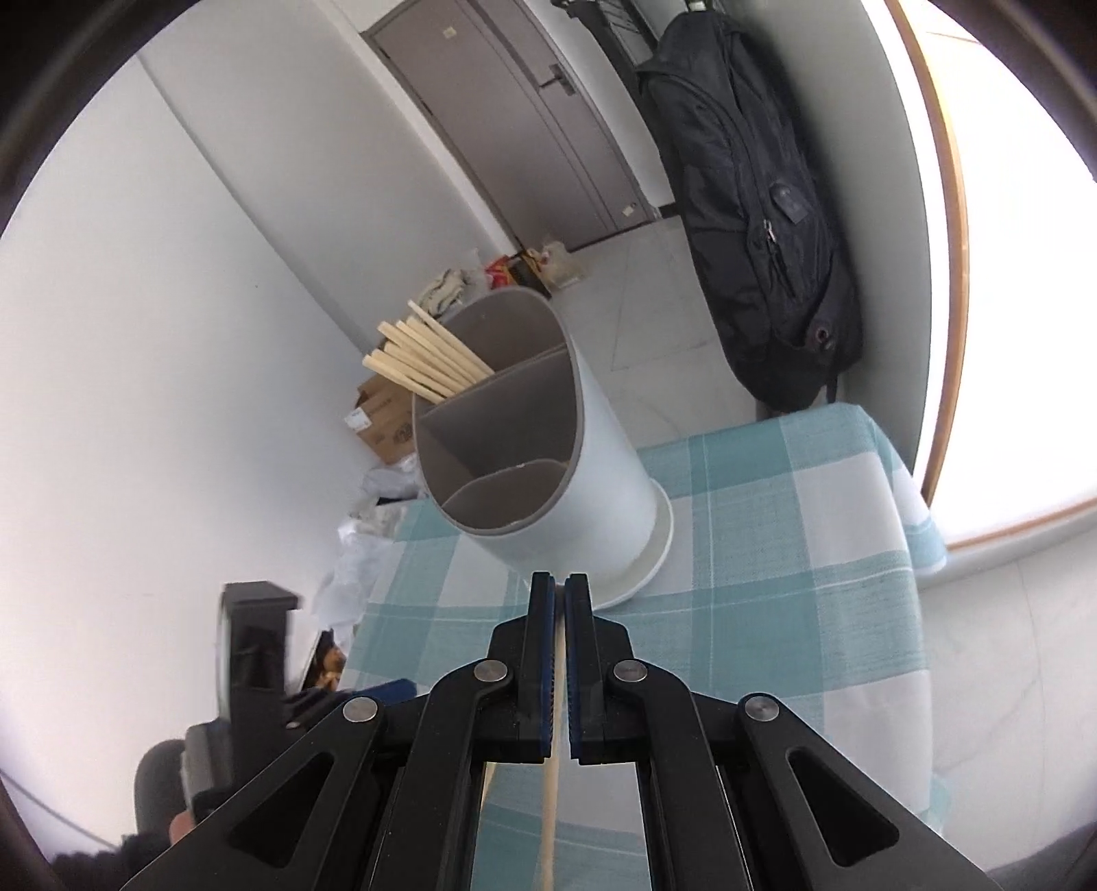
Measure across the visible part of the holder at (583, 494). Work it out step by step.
Actual size: about 19.8 cm
Opposite edges: (444, 321), (612, 605)
Size in the image = sqrt((612 - 444)^2 + (605 - 321)^2) = 330 px
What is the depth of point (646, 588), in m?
0.253
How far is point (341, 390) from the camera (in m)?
1.188
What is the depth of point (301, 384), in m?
1.060
